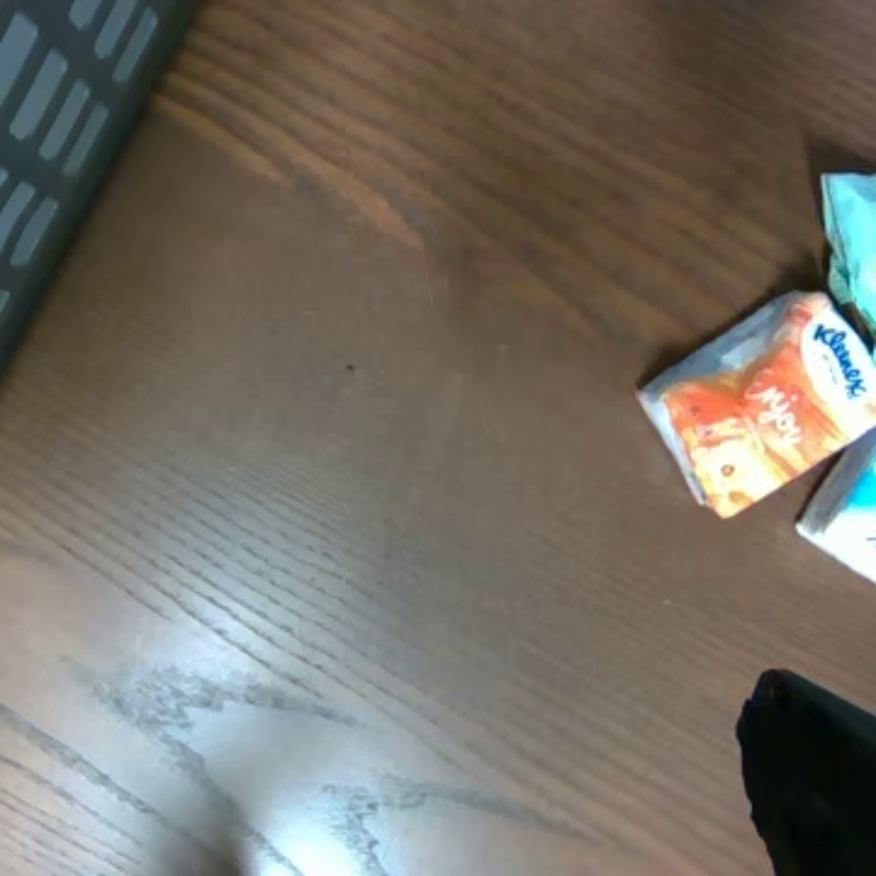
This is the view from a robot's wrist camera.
The orange packet at x=770, y=400 sits 23.3 cm from the gripper's fingertips.
